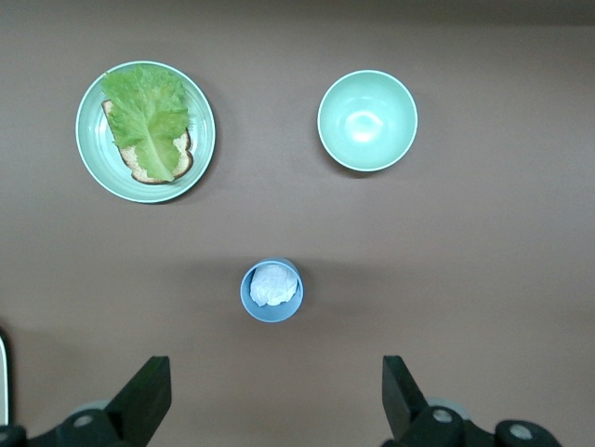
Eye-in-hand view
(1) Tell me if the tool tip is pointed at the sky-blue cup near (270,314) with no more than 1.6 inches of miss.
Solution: No.
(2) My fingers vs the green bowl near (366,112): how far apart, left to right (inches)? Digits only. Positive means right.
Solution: 4.2
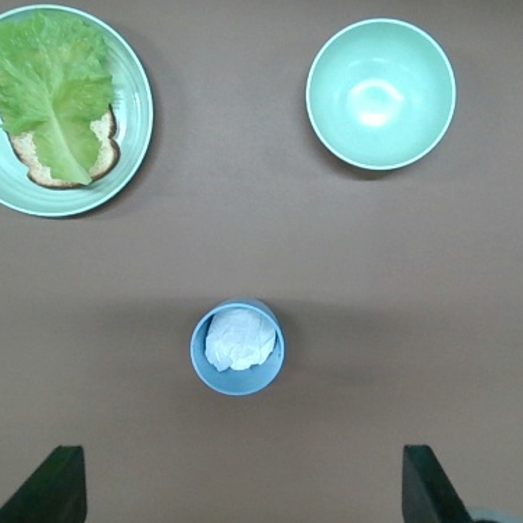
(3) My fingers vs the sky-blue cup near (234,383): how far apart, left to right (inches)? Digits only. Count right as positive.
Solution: -1.2
